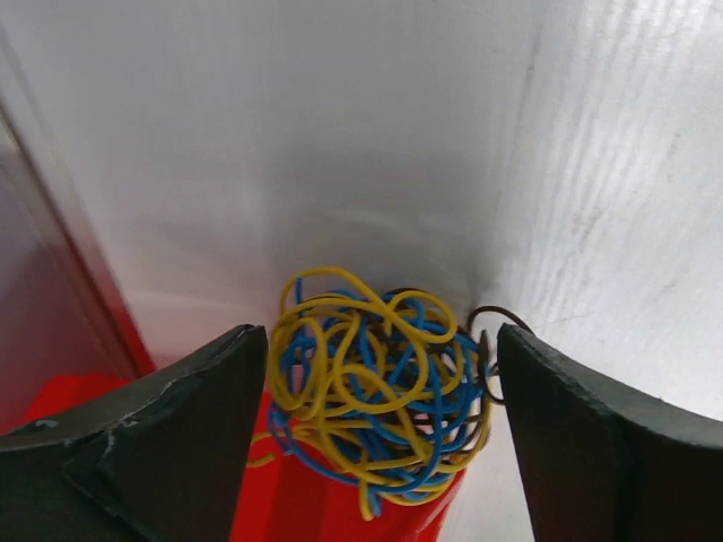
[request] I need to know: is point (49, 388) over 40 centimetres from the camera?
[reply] No.
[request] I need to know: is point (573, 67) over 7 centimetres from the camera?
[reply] Yes.
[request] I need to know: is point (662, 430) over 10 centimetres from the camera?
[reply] No.
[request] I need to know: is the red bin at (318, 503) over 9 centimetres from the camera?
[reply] Yes.
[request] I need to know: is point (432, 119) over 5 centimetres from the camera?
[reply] Yes.
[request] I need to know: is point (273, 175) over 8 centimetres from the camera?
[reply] Yes.
